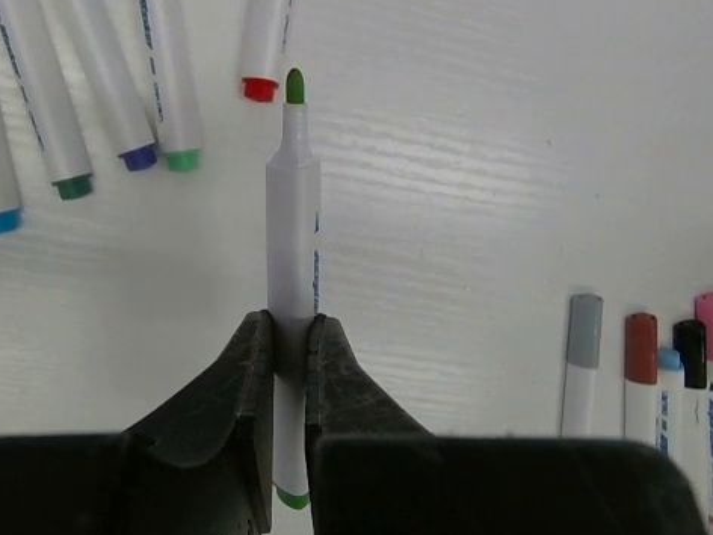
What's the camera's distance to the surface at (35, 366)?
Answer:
The z-distance from the camera to the surface at (35, 366) is 19.9 centimetres.
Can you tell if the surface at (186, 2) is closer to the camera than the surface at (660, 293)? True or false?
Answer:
True.
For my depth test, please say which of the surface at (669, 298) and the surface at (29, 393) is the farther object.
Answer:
Comparing the surface at (29, 393) and the surface at (669, 298), the more distant object is the surface at (669, 298).
